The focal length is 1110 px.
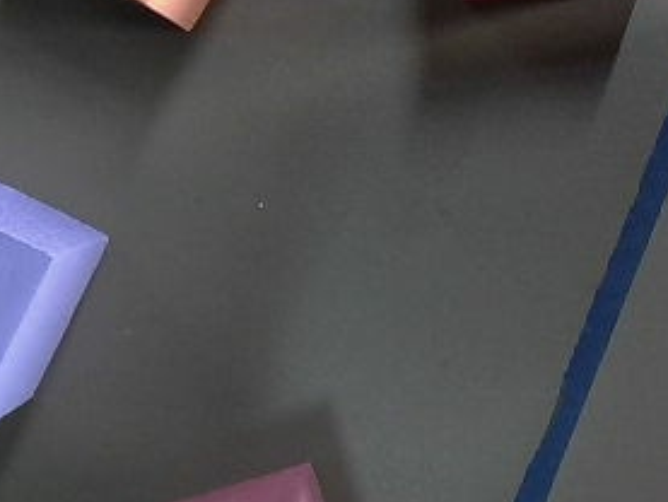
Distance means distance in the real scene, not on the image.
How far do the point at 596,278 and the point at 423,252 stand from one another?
0.191 feet

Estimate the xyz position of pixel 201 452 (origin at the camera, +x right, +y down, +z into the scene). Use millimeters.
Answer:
(-44, 67, 379)

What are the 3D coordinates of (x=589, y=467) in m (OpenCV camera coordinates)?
(0.086, 0.072, 0.370)

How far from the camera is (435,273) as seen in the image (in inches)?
14.49

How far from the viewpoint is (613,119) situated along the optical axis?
359 millimetres

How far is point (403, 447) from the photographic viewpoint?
37.4 cm

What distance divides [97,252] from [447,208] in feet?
0.375

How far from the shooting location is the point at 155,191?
1.221ft

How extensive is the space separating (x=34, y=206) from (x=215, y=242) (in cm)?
5.8

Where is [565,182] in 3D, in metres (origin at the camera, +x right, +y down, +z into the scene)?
(0.076, -0.023, 0.362)

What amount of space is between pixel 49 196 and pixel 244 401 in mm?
93

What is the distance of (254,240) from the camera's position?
0.371 m

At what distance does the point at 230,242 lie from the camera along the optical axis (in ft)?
1.220

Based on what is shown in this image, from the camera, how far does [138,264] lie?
0.375 metres

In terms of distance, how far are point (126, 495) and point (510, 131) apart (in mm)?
176

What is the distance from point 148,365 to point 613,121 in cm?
17.4

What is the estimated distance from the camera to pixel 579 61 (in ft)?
1.176

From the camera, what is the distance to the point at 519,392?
14.55 inches
